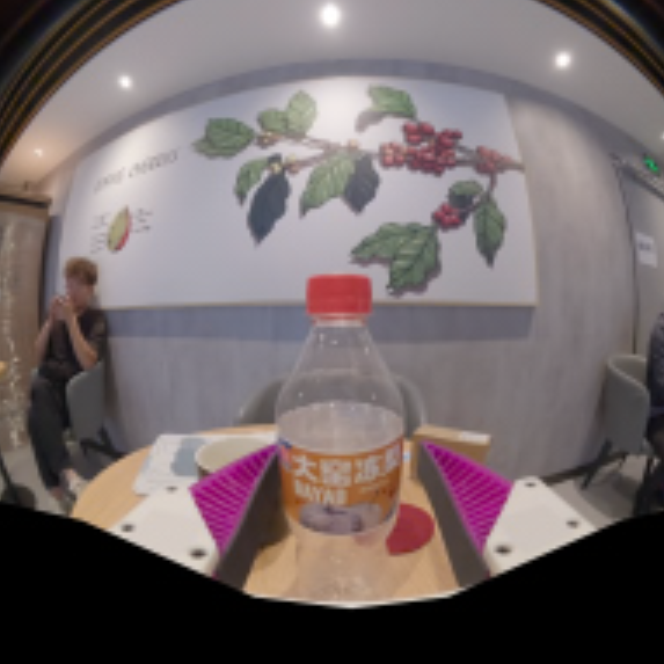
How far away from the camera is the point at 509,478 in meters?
1.28

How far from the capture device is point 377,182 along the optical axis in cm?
122.1

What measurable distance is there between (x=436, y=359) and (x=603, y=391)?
1.13m

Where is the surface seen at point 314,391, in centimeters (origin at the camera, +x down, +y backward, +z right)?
(2.7, -13.6, -0.8)

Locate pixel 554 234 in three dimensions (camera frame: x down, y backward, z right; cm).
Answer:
(-49.8, -117.1, 111.4)

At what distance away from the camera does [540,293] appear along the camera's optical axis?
1.20 metres

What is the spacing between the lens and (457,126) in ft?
3.81

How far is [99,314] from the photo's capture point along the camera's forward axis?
4.479 ft

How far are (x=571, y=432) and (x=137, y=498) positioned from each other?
187.8 cm

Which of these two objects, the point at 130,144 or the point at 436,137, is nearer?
the point at 436,137

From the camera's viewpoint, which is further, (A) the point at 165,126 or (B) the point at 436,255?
(A) the point at 165,126

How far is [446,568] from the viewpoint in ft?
0.66

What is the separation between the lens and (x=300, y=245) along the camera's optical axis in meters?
1.27

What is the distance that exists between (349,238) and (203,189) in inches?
30.90

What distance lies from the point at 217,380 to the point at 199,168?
3.546 ft

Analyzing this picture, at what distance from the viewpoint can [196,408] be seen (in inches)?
55.24

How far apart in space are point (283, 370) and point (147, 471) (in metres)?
0.99

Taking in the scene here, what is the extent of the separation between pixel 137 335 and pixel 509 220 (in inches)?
77.72

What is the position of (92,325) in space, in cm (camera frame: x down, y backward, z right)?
(-3.9, -130.3, -136.2)

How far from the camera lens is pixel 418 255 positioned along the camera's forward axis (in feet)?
4.03
